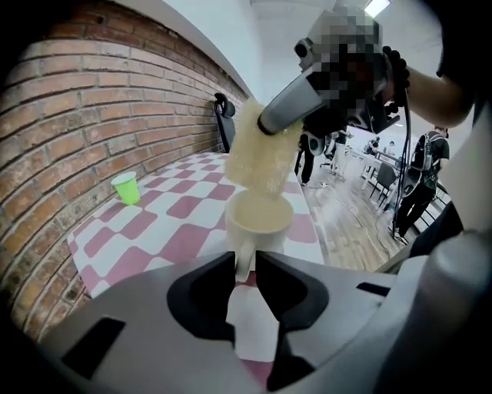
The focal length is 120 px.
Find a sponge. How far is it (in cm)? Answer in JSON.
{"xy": [260, 160], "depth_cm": 11.6}
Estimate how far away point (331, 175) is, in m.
2.832
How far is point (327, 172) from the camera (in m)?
3.025
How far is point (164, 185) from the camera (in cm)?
35.3
